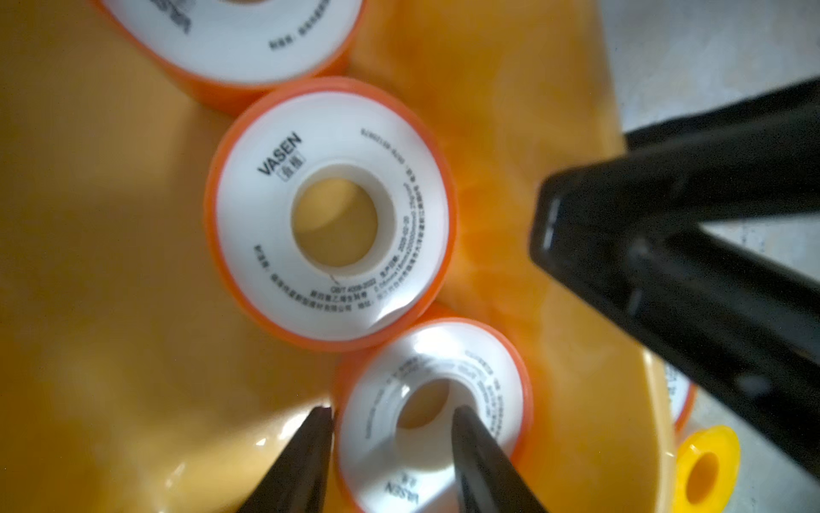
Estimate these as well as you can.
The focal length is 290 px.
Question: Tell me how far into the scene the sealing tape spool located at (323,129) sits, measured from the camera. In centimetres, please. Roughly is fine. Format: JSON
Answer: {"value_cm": 8}

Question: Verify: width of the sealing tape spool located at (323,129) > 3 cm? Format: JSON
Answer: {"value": true}

